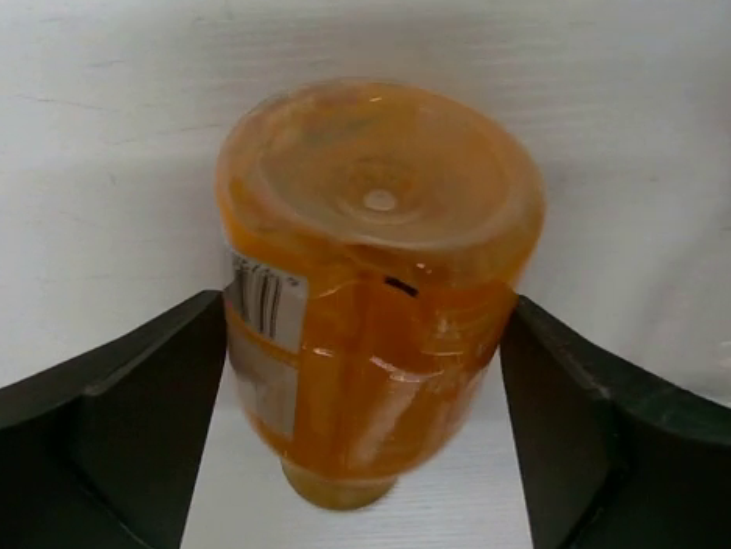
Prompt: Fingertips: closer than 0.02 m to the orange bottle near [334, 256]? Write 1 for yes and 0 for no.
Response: 0

